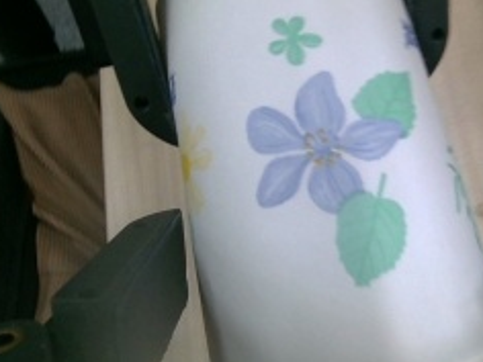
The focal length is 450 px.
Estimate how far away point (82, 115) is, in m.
0.294
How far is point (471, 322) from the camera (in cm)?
7.2
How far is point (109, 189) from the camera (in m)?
0.185
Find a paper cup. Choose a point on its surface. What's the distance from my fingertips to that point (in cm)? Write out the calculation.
Where the fingertips would meet: at (339, 234), depth ≈ 11.2 cm
Paper cup: at (361, 326), depth ≈ 6.8 cm
Ahead = object depth − fingertip depth = 6.8 − 11.2 = -4.4 cm
Right of the fingertips ≈ 0.0 cm
Down from the fingertips ≈ 1.1 cm
Straight-line distance = √(ahead² + right² + down²) = √((-4.4)² + 0.0² + 1.1²) = 4.5 cm
